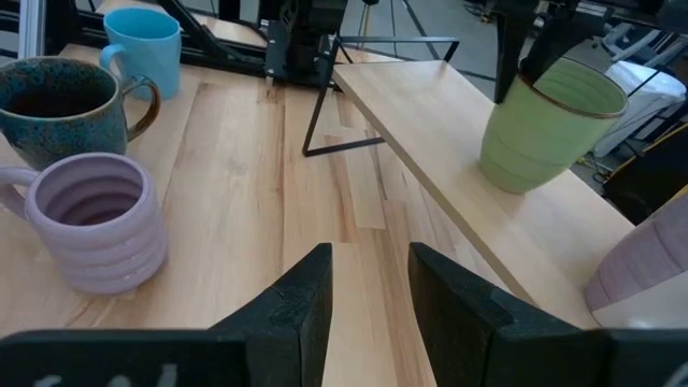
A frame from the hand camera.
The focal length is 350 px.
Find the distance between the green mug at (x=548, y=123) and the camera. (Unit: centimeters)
27.2 centimeters.
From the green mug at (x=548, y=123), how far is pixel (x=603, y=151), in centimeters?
Roughly 278.8 centimeters.
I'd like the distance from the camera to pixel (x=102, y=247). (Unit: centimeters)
I'd estimate 25.9 centimeters.
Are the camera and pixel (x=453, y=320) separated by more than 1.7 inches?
Yes.
